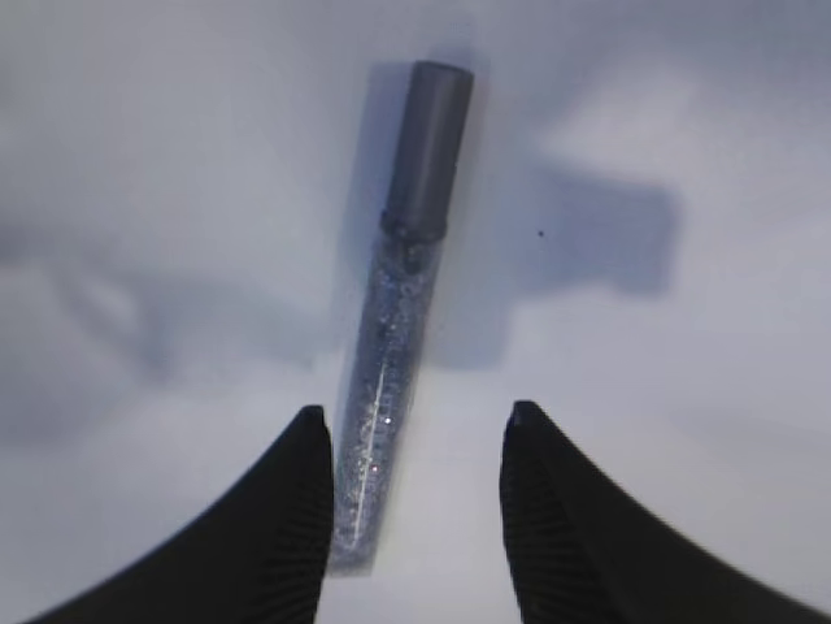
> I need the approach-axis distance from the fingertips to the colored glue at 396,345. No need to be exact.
3 cm
